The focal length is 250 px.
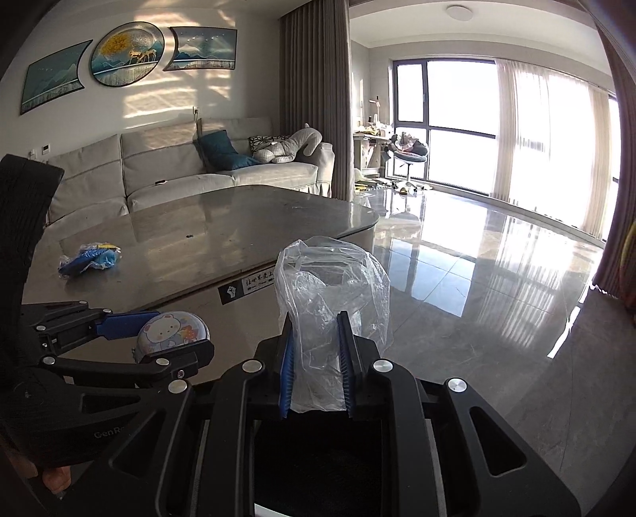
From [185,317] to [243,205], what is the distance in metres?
0.508

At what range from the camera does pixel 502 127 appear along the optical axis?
2.095 meters

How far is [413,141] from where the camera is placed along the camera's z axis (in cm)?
286.5

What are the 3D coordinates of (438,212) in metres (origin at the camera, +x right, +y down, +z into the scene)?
(1.206, -0.496, 2.186)

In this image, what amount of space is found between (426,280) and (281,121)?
2.371m

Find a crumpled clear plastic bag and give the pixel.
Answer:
[330,298]

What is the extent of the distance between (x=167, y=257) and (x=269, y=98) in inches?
106.26

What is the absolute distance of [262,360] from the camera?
3.35 inches

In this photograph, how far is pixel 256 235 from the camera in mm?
405

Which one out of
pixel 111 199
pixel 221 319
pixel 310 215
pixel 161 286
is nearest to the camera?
pixel 161 286

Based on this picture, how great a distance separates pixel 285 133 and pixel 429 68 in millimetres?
2551

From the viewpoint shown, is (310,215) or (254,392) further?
(310,215)

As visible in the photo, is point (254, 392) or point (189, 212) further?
point (189, 212)

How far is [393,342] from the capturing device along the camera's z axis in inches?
28.27

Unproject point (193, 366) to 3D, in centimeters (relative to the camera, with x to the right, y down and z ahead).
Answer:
(-6.7, 5.6, 11.1)

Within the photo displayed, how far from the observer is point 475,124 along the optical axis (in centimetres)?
249.8

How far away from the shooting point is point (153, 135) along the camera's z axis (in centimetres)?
148.6

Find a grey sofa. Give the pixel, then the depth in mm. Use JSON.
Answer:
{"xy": [179, 167], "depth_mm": 1644}

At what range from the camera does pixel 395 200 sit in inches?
100.62
